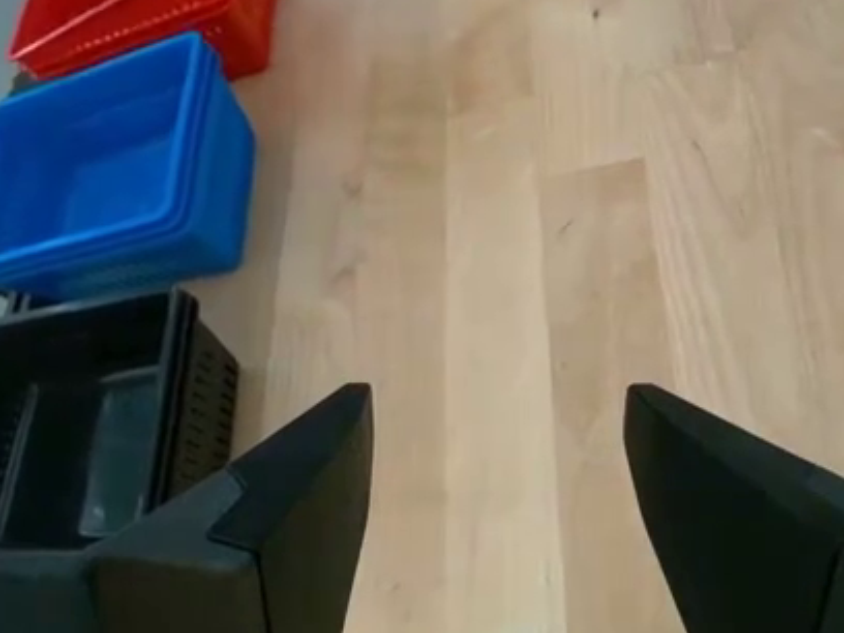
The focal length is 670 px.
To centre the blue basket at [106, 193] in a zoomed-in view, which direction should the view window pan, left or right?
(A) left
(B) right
A
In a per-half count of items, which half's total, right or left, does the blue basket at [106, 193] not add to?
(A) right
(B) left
A
